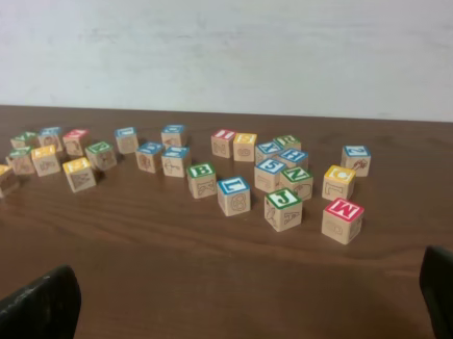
Relative to the jaws, the side-to-side position of the wooden block at <342, 214> is 10.1 centimeters to the right.
To grasp the yellow block at <340, 174>, the jaws have to slide right.
In camera coordinates, the yellow block at <340, 174> has a depth of 39.3 centimeters.
Along the tool axis, the wooden block at <342, 214> sits beyond the tool tip by 21.0 centimeters.
